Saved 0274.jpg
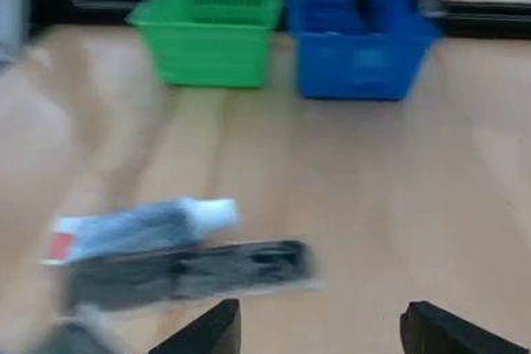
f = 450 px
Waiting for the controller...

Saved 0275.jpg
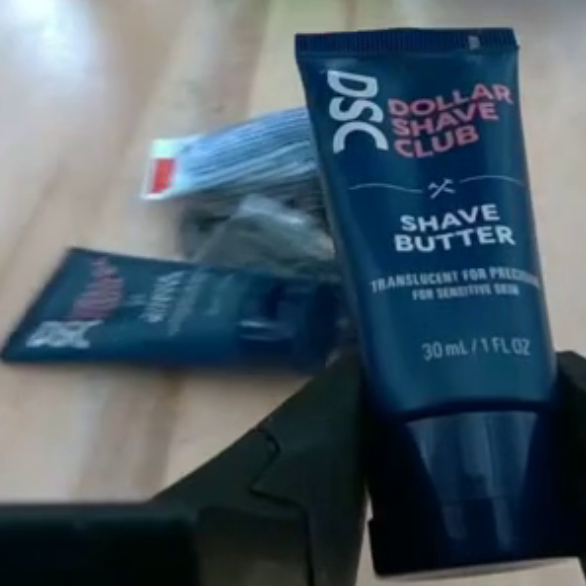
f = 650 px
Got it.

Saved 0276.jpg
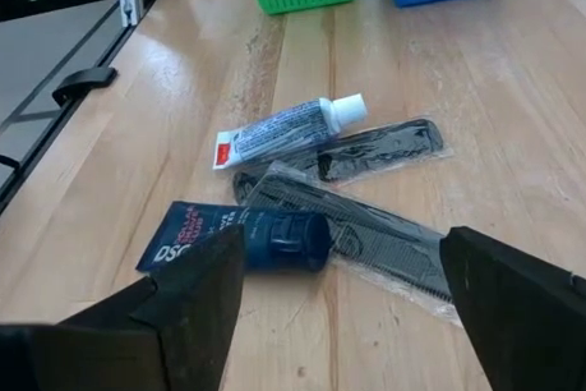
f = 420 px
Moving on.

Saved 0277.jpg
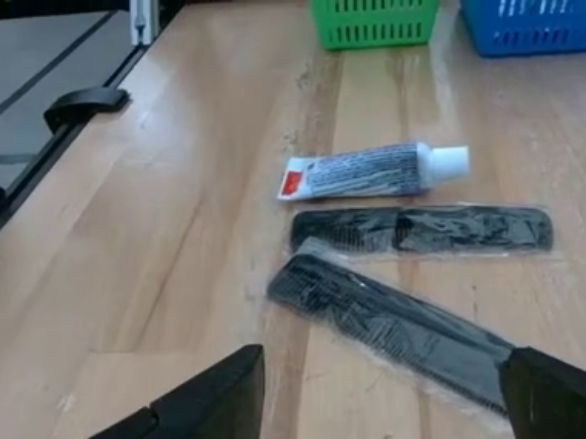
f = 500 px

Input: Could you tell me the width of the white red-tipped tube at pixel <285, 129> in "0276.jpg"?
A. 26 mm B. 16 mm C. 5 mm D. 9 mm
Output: A. 26 mm
